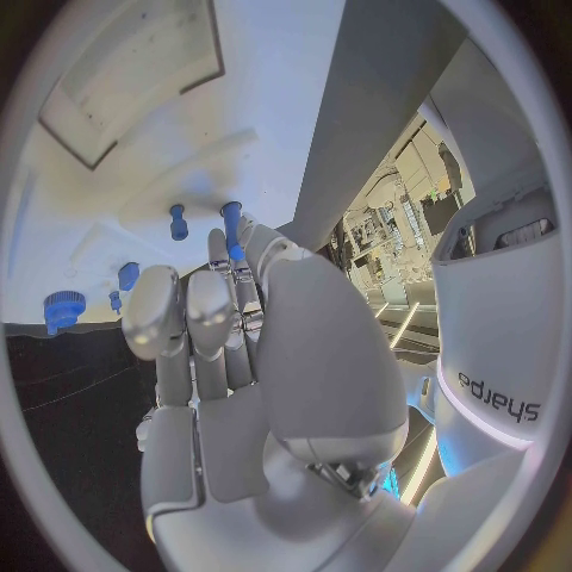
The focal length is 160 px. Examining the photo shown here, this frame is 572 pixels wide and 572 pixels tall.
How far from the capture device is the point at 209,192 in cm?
11.4

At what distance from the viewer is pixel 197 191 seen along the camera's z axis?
0.348 ft

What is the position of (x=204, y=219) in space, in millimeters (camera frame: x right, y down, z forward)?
(-74, -52, 141)

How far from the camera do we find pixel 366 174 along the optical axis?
22.0 cm

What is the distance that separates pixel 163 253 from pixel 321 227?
1.093ft

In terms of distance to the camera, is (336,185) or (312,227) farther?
(312,227)

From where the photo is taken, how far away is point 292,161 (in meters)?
0.132

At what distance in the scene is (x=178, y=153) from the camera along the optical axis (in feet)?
0.234

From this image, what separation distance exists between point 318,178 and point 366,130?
7.4cm

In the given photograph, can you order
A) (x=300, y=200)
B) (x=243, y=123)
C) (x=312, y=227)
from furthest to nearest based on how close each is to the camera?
(x=312, y=227)
(x=300, y=200)
(x=243, y=123)

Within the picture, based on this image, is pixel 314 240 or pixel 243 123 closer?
pixel 243 123

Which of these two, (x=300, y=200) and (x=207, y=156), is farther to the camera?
(x=300, y=200)

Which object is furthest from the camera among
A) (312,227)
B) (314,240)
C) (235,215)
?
(314,240)

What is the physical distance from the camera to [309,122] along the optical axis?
97mm

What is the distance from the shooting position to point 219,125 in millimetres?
72

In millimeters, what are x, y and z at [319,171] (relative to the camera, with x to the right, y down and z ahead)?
(46, -107, 166)

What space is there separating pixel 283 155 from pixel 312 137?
29 mm

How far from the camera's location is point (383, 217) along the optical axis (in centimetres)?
275.3

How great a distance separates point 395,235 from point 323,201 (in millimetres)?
3383

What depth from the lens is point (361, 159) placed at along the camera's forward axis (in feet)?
0.571

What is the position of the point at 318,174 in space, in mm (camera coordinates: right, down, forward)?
(46, -107, 172)

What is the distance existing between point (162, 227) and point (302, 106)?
0.441ft
